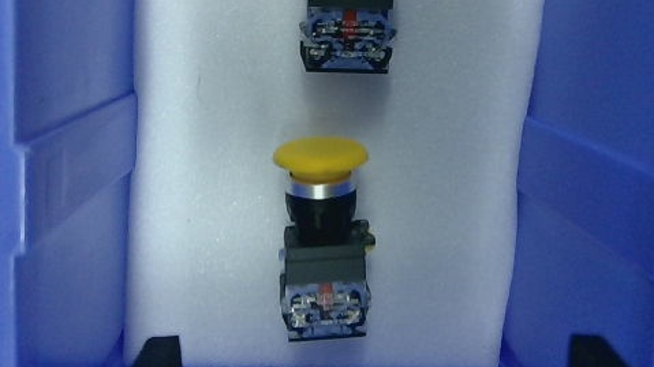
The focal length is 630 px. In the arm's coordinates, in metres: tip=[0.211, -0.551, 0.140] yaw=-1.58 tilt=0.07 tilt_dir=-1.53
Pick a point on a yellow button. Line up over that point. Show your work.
Yellow button: pixel (320, 160)
Going straight down, the gripper lands at: (349, 240)
Offset right in the picture ≈ -0.010 m
Offset up in the picture ≈ 0.033 m
Picture right, in the arm's axes = (cos(yaw), sin(yaw)) = (cos(-1.58), sin(-1.58)) = (-0.009, -1.000)
Picture up, in the arm's axes = (-sin(yaw), cos(yaw)) = (1.000, -0.009)
Move = offset right * picture right + offset up * picture up = -0.010 * (-0.009, -1.000) + 0.033 * (1.000, -0.009) = (0.033, 0.010) m
New position = tip + move = (0.211, -0.551) + (0.033, 0.010) = (0.244, -0.541) m
Length of the move = sqrt(0.033^2 + 0.010^2) = 0.034 m
Lined up before moving (within 0.02 m)? 0.034 >= 0.02, so no
